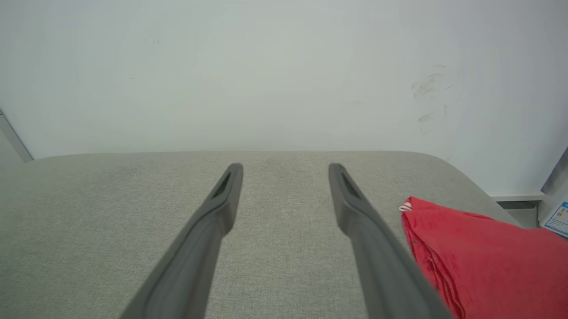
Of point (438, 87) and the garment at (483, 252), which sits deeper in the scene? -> The more distant is point (438, 87).
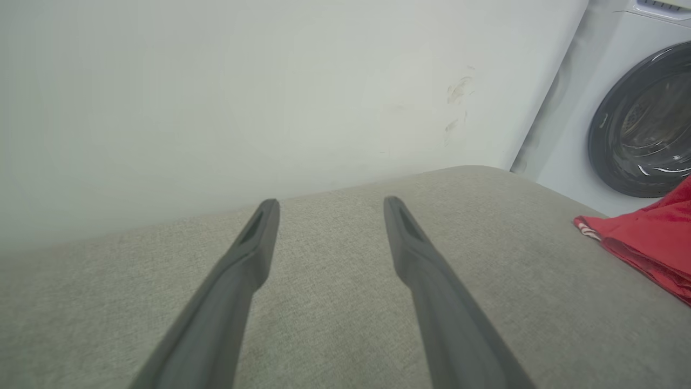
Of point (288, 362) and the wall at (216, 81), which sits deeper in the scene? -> The more distant is the wall at (216, 81).
